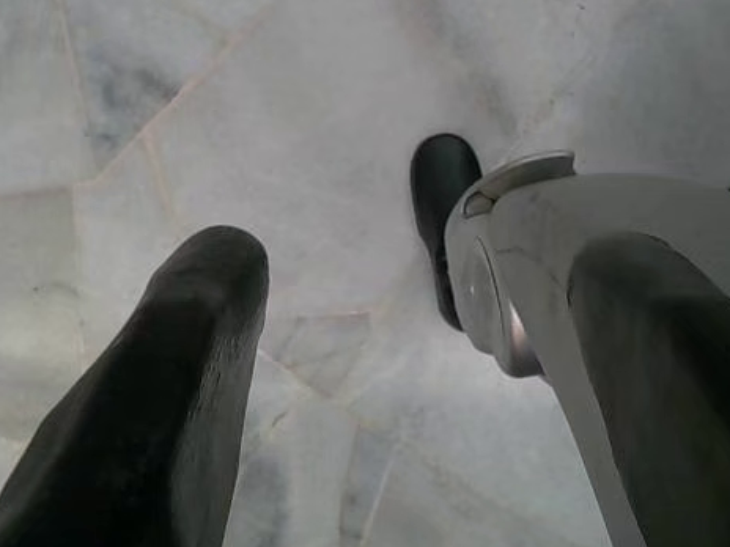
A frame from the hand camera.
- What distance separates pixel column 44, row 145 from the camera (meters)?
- roughly 0.614m
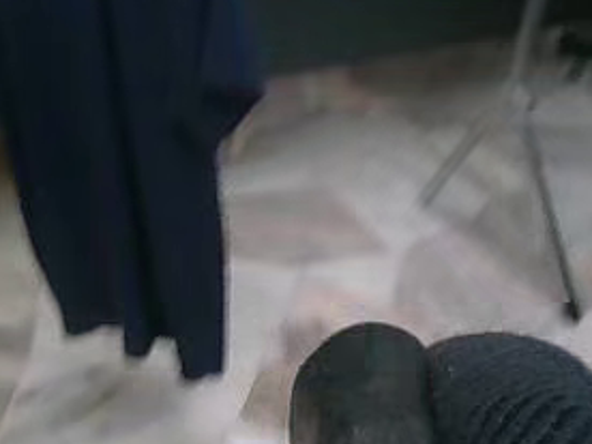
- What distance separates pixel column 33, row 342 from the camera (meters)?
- roughly 1.312m
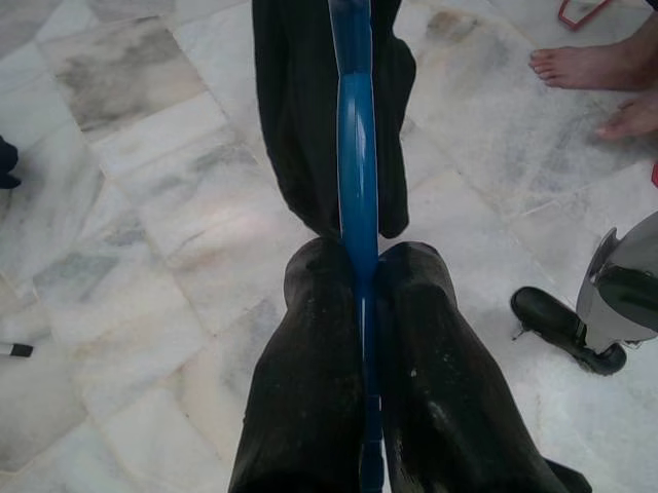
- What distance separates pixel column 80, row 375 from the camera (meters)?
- roughly 0.776m
